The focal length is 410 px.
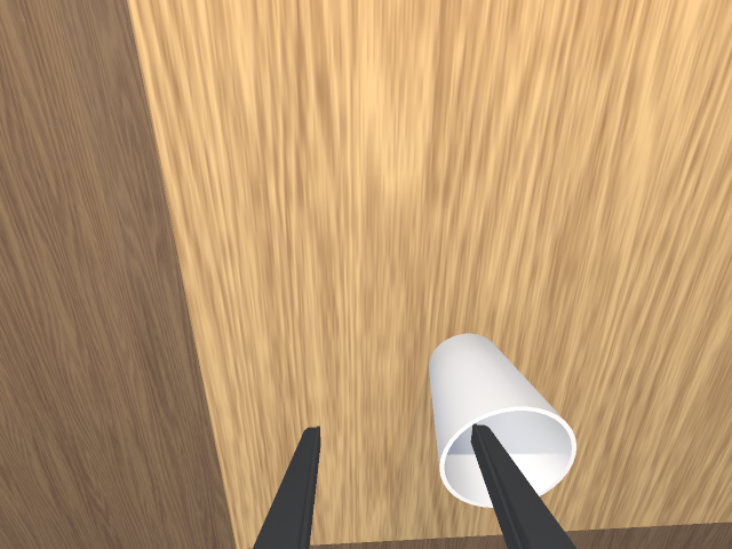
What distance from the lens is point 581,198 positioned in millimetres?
294

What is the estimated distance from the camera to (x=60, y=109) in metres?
0.805

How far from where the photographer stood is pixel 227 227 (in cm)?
28.8

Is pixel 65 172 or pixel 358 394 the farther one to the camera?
pixel 65 172

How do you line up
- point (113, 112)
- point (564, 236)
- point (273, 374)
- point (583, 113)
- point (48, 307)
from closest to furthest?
point (583, 113), point (564, 236), point (273, 374), point (113, 112), point (48, 307)

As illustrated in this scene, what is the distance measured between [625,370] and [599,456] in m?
0.105

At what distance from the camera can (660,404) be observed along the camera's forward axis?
0.380 metres

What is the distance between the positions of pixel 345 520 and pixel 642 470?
0.307 metres

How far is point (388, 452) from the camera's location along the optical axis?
38.5cm

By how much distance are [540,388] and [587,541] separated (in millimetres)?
1531

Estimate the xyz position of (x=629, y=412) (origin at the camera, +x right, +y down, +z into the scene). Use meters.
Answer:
(0.247, 0.129, 0.382)

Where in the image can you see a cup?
(483, 392)

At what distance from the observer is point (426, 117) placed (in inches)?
10.47

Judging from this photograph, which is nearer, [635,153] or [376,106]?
[376,106]

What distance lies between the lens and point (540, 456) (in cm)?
28.3

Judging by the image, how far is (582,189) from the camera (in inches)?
11.48

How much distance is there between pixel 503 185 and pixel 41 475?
1.524 metres

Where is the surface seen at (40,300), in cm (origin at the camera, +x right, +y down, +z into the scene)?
(-77.2, 6.1, 96.7)
